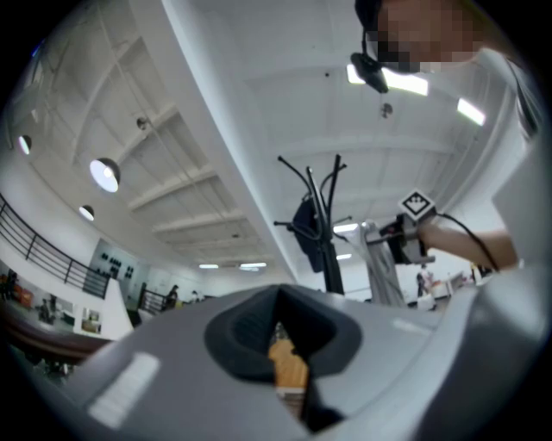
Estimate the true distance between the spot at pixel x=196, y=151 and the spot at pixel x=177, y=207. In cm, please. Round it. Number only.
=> 215
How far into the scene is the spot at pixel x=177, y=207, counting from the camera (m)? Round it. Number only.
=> 3.55
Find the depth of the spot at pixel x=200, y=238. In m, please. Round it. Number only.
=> 4.76
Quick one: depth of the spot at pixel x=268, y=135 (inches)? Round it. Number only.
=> 85
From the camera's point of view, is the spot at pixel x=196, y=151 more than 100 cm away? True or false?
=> true
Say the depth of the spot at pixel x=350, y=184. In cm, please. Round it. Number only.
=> 306
